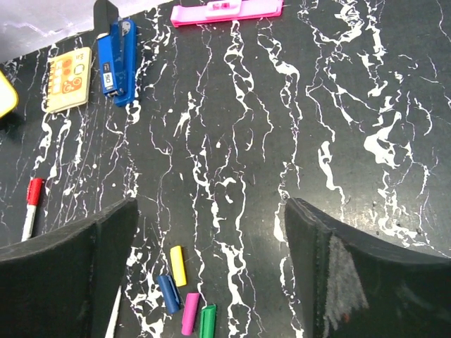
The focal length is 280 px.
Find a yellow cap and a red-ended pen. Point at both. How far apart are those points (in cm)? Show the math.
Yellow cap: at (176, 251), depth ≈ 30.7 cm
Red-ended pen: at (35, 186), depth ≈ 40.8 cm
Gap across the image ≈ 23.8 cm
Depth gap = 40.8 − 30.7 = 10.1 cm
Total distance = √(gap across the image² + depth gap²) = √(23.8² + 10.1²) = 25.9 cm
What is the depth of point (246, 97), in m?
0.34
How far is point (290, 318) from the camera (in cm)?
26.1
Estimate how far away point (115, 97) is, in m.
0.40
